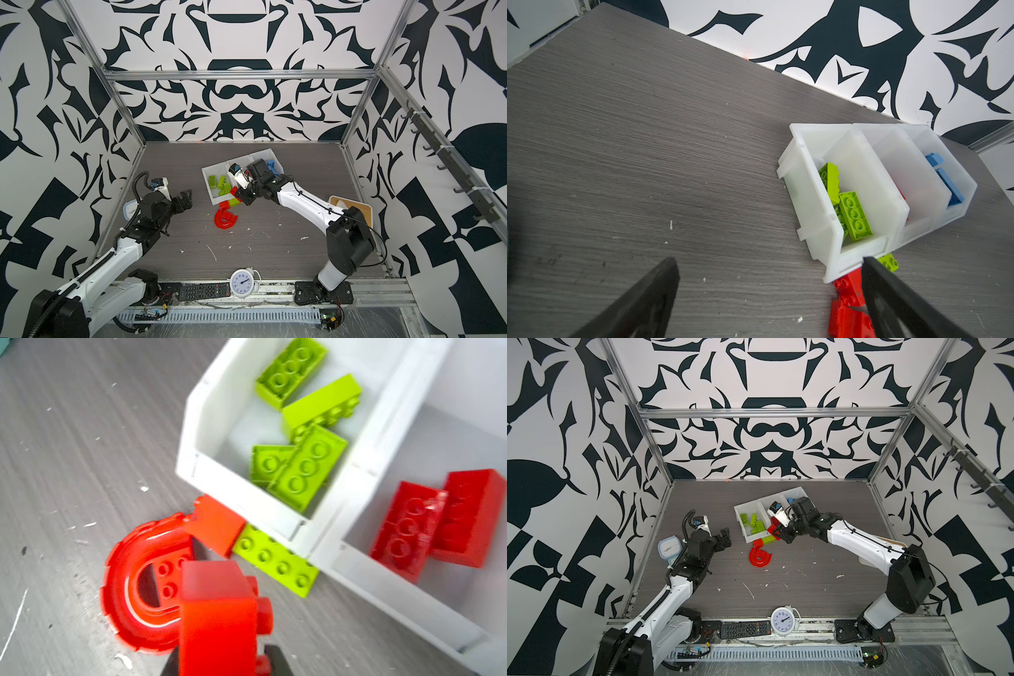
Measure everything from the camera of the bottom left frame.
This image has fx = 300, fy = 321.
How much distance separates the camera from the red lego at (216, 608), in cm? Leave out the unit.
7
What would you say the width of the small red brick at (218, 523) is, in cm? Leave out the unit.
4
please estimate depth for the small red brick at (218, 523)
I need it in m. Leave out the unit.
0.23
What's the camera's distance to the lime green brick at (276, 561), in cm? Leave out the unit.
23
